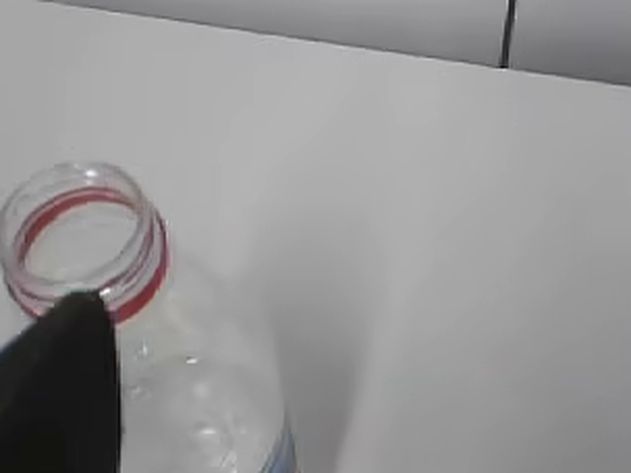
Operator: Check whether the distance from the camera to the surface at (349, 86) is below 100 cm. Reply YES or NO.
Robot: YES.
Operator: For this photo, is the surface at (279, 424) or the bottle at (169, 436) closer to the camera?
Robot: The bottle at (169, 436).
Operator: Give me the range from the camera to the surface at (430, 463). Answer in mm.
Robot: 401 mm.
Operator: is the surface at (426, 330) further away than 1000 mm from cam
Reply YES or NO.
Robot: NO.
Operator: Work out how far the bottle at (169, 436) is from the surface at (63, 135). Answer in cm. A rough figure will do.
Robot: 28 cm.
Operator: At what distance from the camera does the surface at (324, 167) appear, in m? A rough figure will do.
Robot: 0.48 m.
